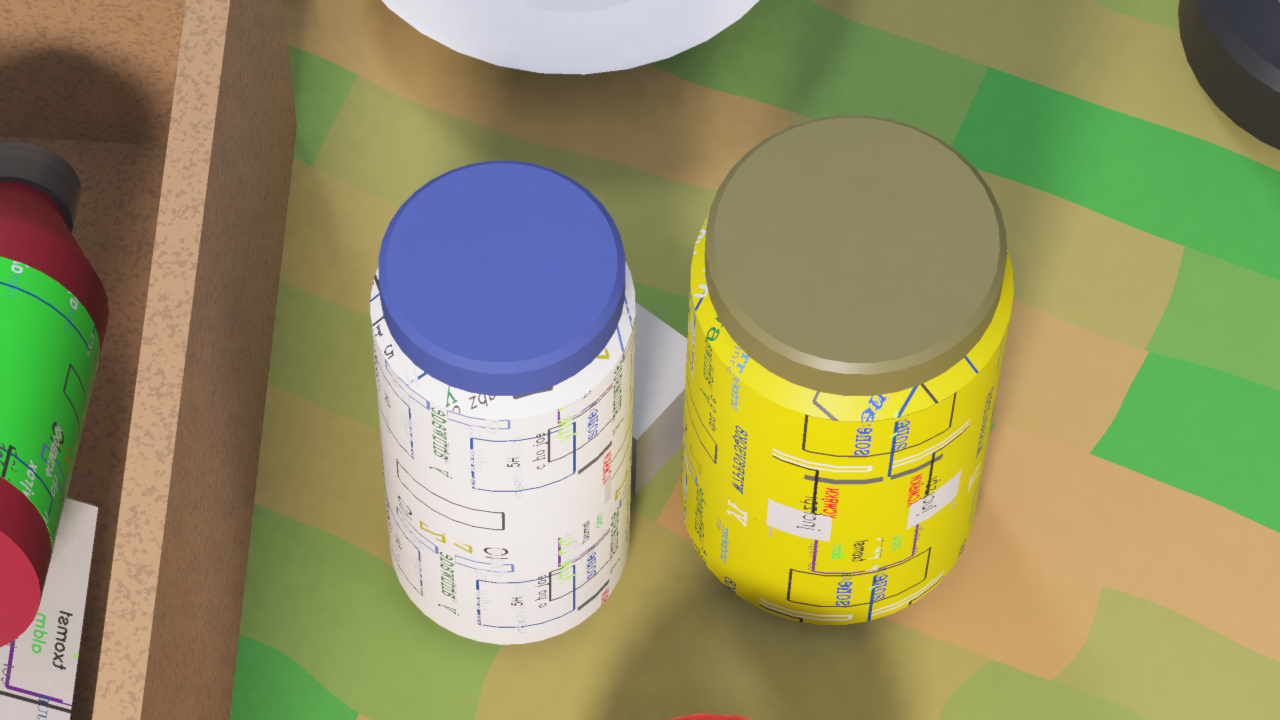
Question: Work out how far the spot at (448, 611) is from the camera's viewpoint. Give it in metres.
Answer: 1.135 meters

Question: Work out how far the jar located at (842, 368) is from the camera's viewpoint. Give it in metres.
Answer: 1.033 meters

Question: Work out how far the spot at (647, 303) is from the camera's viewpoint. Give it in metres.
Answer: 1.202 meters

Question: Work out how far the spot at (313, 340) is from the camera's viewpoint. Give it in metres.
Answer: 1.194 meters

Question: Work out how far the spot at (915, 532) is from the camera's viewpoint. Give it in metres.
Answer: 1.111 meters

